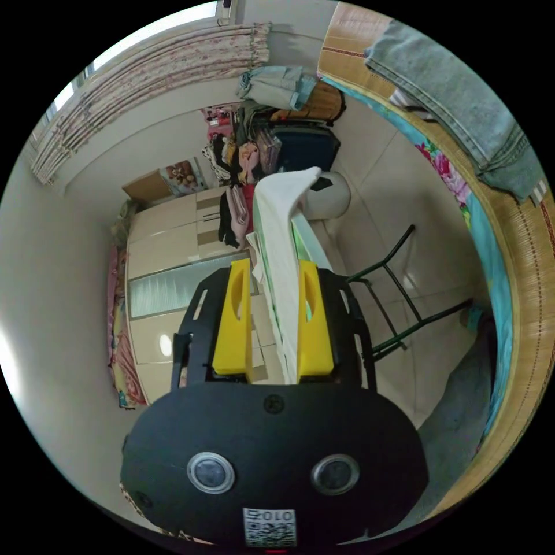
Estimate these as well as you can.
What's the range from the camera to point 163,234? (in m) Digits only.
1.53

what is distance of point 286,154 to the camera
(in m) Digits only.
1.04

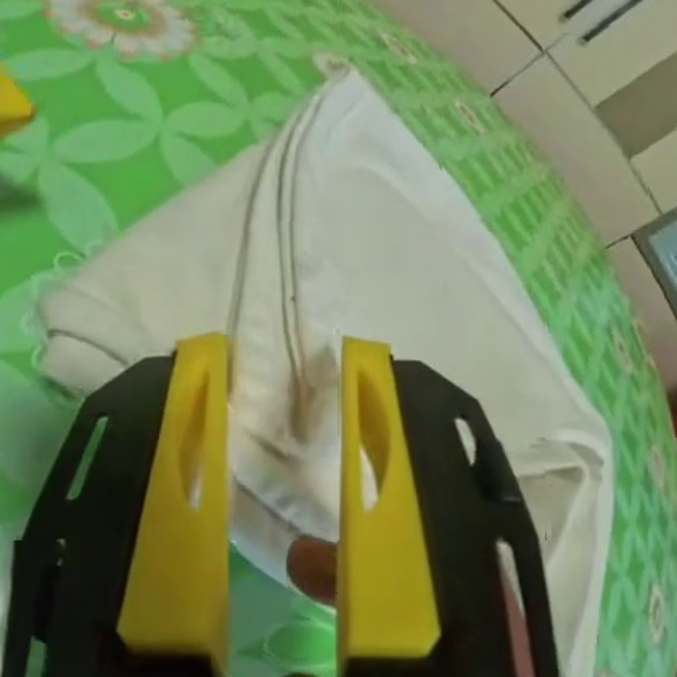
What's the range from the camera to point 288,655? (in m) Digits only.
0.16

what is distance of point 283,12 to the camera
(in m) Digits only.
0.45

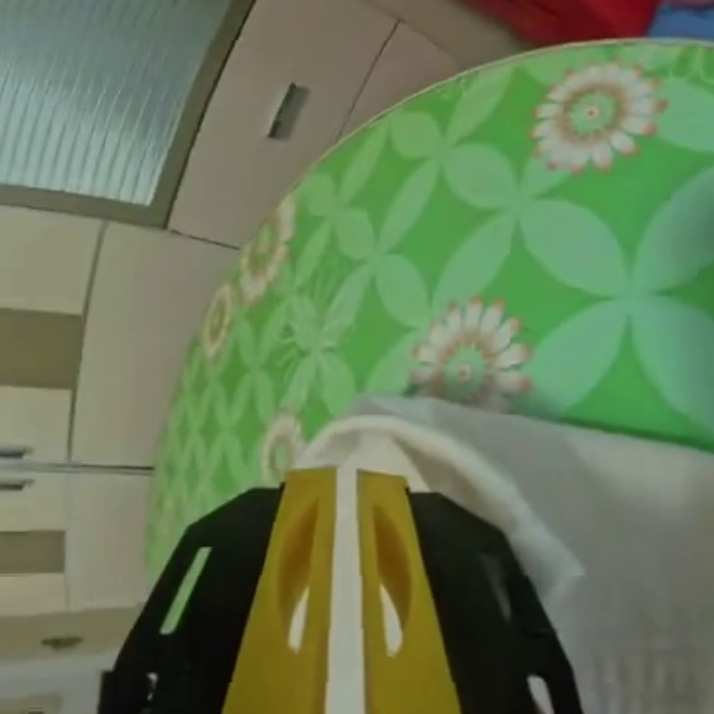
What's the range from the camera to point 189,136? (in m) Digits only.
0.72

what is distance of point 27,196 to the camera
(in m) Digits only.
0.63

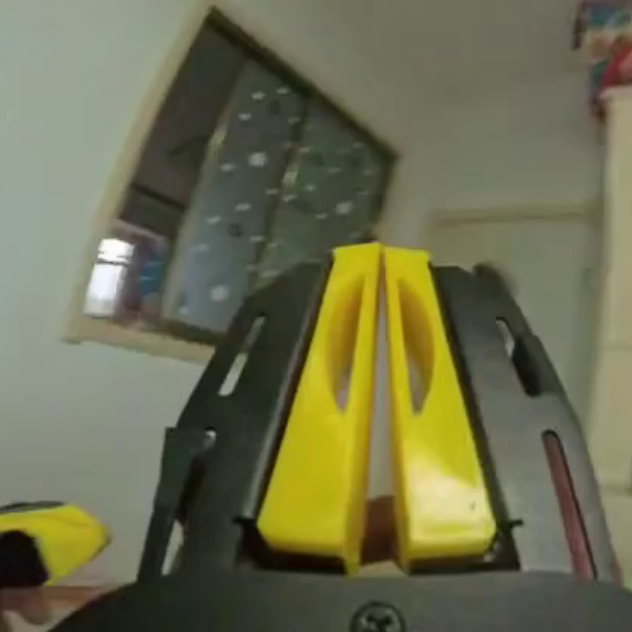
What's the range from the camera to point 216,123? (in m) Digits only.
1.85

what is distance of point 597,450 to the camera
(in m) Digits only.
1.04

